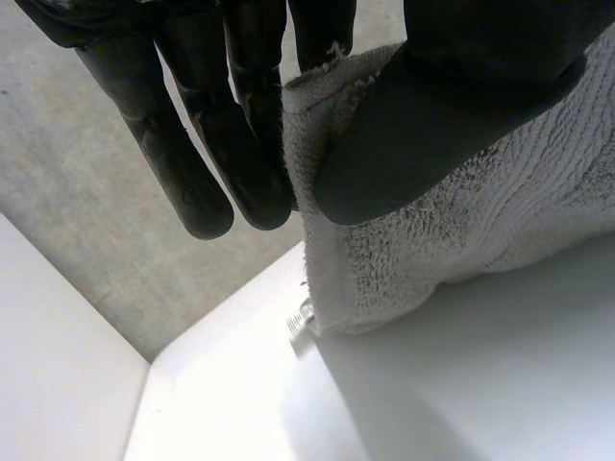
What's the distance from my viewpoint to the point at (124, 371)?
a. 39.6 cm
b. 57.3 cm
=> b
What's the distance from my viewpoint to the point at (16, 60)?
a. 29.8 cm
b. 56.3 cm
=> b
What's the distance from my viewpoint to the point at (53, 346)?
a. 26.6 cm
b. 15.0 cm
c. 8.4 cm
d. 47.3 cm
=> d
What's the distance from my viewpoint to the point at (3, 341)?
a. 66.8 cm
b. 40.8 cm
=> b
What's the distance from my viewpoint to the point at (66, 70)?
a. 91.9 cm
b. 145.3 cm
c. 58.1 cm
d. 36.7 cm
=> c
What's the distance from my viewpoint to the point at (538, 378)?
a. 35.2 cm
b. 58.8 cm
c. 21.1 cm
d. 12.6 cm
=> c
